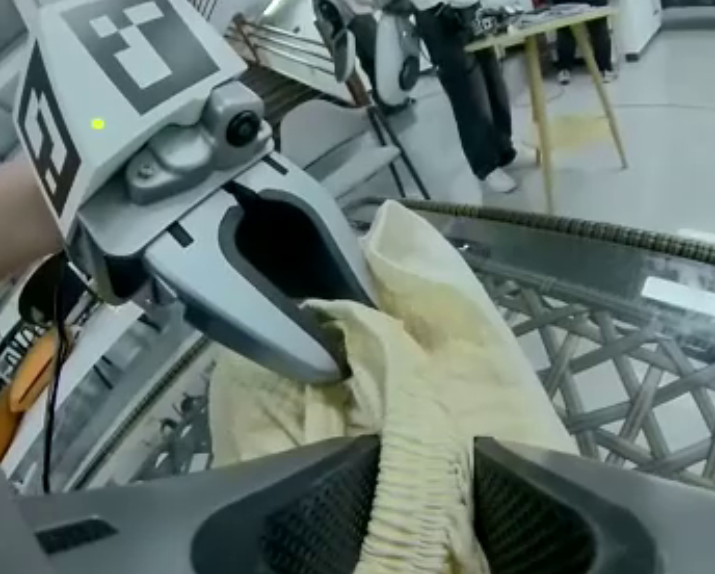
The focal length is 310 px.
Distance of the surface at (516, 30) from the lens? Measure in cm. Its depth is about 79.3 cm.
What distance is there between the surface at (607, 450) and the surface at (516, 30)? Measure in cm. Best guess: 124.2 cm.
Camera distance of the surface at (281, 194)? Measure in cm. Approximately 16.3 cm.
Estimate the distance between the camera and the surface at (285, 55). Measure in cm. I'd estimate 411.4 cm.
